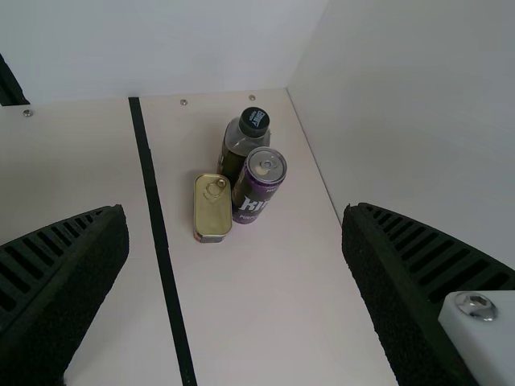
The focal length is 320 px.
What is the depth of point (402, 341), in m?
0.072
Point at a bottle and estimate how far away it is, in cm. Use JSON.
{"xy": [247, 133], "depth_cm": 42.3}
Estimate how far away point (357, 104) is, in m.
0.493
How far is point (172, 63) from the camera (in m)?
0.539
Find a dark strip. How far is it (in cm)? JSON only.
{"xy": [146, 157], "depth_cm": 53.7}
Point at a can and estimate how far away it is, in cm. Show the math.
Pixel: (263, 172)
Opposite edges: (238, 178), (273, 193)
Size in pixels = sqrt((273 - 238)^2 + (193 - 178)^2) = 38 px
Physical size ≈ 5.1 cm
Depth = focal length * physical size / size in pixels = 320 * 5.1 / 38 = 42.9 cm
